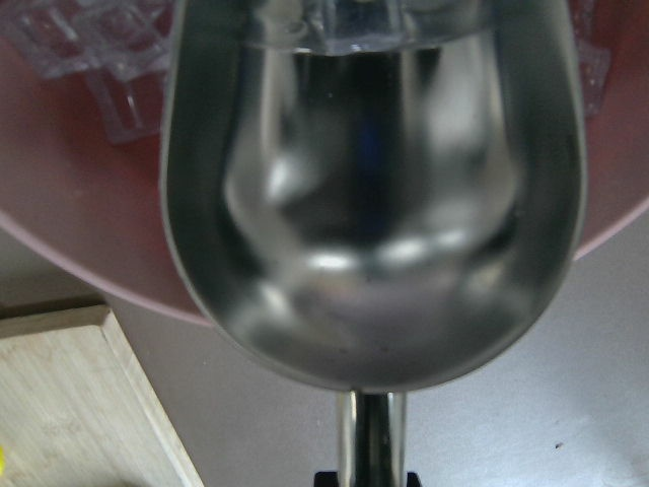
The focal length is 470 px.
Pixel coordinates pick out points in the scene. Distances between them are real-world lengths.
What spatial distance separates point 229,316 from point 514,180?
0.274 ft

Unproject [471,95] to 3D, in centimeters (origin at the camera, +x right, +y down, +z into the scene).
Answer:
(3.8, -3.9, 12.4)

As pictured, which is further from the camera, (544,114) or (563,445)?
(563,445)

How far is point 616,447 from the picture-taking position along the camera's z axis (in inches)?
14.67

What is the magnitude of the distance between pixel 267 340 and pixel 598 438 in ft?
1.16

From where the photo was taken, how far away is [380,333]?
0.413ft

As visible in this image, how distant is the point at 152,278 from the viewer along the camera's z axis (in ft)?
0.42

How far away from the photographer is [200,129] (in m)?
0.12

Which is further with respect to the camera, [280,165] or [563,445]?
[563,445]

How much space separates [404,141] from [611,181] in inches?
2.83

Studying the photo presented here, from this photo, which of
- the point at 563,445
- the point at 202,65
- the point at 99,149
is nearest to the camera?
the point at 202,65

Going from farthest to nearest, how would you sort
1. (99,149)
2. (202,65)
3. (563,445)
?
(563,445)
(99,149)
(202,65)

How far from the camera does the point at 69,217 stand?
0.402ft

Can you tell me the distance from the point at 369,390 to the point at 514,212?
0.06 metres

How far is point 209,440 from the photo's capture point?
315 millimetres

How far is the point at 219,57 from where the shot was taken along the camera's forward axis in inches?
4.56

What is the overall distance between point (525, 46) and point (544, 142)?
2.4 centimetres

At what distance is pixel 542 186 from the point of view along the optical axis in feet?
0.40

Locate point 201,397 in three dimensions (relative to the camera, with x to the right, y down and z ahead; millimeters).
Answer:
(-77, 96, 291)

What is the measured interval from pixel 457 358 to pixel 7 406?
0.26 metres

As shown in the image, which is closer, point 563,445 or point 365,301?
point 365,301

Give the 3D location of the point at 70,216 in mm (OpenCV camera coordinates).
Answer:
(-67, -7, 123)

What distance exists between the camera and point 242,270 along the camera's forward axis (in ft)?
0.41
